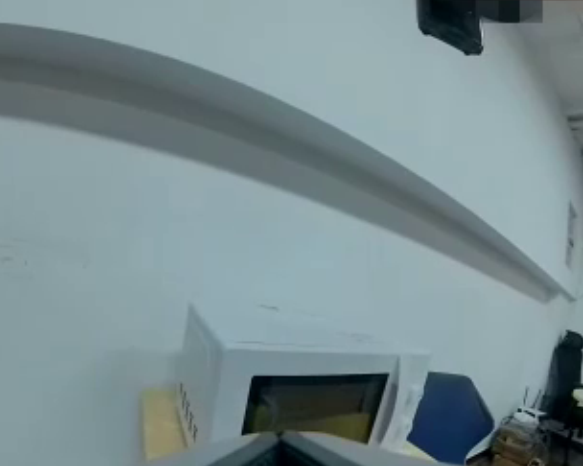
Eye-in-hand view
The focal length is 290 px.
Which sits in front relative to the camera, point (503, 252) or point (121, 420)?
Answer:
point (121, 420)
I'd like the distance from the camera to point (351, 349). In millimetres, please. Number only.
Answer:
435
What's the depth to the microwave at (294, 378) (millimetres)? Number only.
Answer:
370
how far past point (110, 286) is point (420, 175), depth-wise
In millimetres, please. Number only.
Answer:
303
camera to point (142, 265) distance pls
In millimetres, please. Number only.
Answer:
653
